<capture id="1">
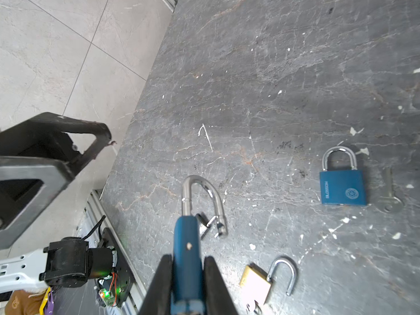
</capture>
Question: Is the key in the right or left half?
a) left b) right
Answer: b) right

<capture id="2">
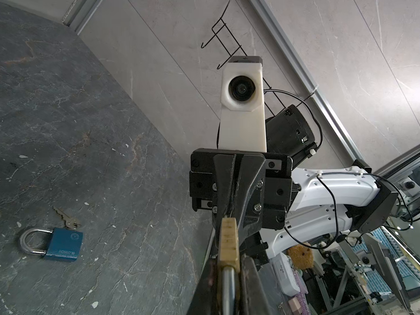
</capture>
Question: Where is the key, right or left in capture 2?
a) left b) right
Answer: a) left

